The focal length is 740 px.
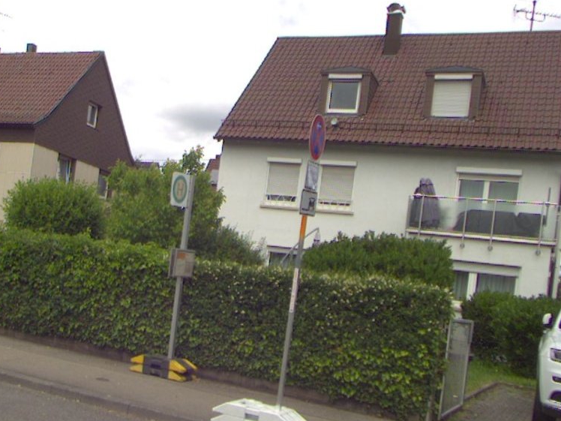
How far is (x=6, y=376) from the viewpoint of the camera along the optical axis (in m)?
7.83

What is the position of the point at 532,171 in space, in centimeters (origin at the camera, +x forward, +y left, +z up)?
(2299, -712, 103)

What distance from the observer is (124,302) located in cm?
986

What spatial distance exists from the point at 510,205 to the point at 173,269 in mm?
16323

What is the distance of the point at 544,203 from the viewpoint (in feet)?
74.6

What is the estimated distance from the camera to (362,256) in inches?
698

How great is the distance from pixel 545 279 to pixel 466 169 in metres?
4.23

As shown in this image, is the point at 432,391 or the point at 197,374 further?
the point at 197,374

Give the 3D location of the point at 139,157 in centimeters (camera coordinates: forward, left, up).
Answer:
(3977, 772, 280)

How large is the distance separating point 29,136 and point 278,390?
22100 millimetres

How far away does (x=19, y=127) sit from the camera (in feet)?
92.7

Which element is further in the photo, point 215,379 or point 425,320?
point 215,379

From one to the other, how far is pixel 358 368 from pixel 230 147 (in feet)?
58.4

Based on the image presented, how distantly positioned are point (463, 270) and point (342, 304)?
13297 millimetres

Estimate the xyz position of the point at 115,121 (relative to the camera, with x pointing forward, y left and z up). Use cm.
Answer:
(3399, 768, 397)

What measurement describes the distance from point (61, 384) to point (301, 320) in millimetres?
2947

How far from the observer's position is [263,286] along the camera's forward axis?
924 centimetres

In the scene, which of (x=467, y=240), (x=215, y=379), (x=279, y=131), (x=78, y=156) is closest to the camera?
(x=215, y=379)

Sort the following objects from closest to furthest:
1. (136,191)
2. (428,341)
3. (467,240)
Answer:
(428,341), (136,191), (467,240)

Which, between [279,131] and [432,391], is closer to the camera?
[432,391]

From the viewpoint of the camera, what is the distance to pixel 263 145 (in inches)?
1003

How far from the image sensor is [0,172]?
28.6m

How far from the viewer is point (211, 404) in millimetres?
7964
